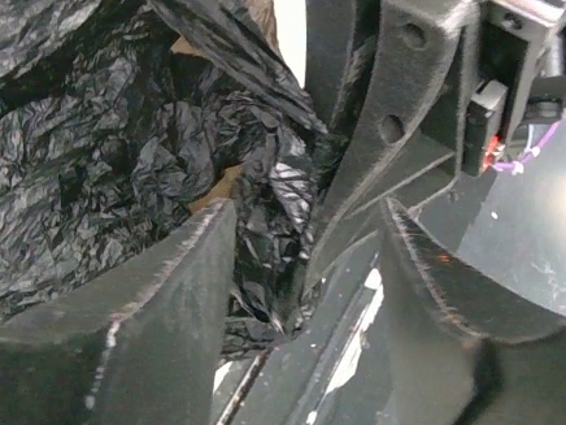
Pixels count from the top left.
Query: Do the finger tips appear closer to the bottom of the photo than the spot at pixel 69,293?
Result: No.
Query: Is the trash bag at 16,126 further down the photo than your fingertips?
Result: No.
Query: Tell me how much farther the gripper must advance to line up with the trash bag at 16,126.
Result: 6.4 cm.
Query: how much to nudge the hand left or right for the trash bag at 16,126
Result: Left 11.6 cm.
